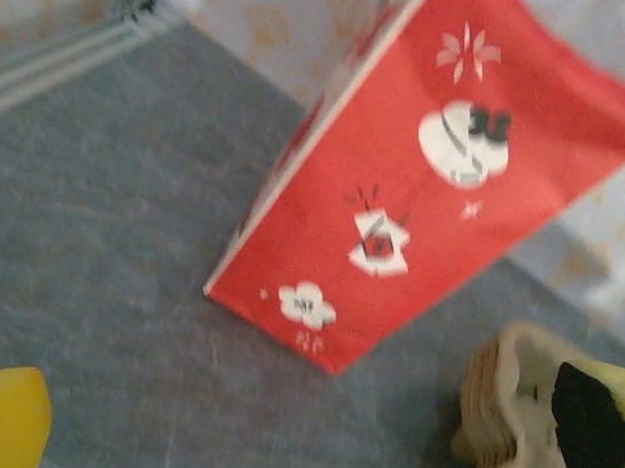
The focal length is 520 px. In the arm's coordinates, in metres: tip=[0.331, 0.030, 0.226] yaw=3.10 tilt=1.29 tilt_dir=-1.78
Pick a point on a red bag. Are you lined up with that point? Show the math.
Red bag: pixel (473, 124)
Going straight down, the gripper lands: below the picture
Offset right in the picture ~ 0.084 m
Offset up in the picture ~ 0.137 m
Picture right, in the arm's axes = (cos(yaw), sin(yaw)) = (cos(3.10), sin(3.10)) = (-0.999, 0.042)
Picture up, in the arm's axes = (-sin(yaw), cos(yaw)) = (-0.042, -0.999)
Move = offset right * picture right + offset up * picture up = 0.084 * (-0.999, 0.042) + 0.137 * (-0.042, -0.999) = (-0.090, -0.133) m
Target = tip + move = (0.331, 0.030) + (-0.090, -0.133) = (0.241, -0.103) m
Length of the move = sqrt((-0.090)**2 + (-0.133)**2) = 0.161 m
Lined up (within 0.02 m)? 0.161 >= 0.02, so no
